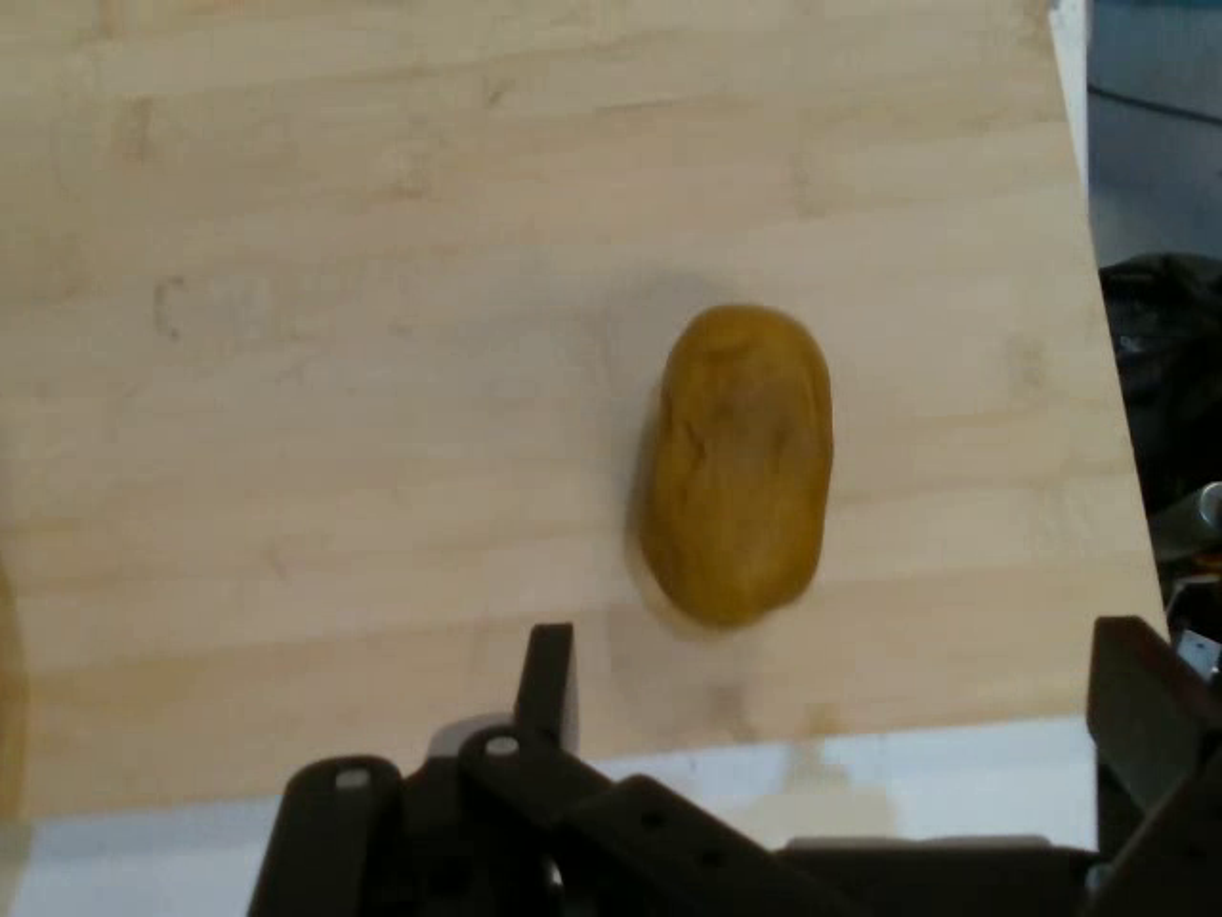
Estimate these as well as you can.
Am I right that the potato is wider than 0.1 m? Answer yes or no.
no

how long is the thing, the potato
0.092 m

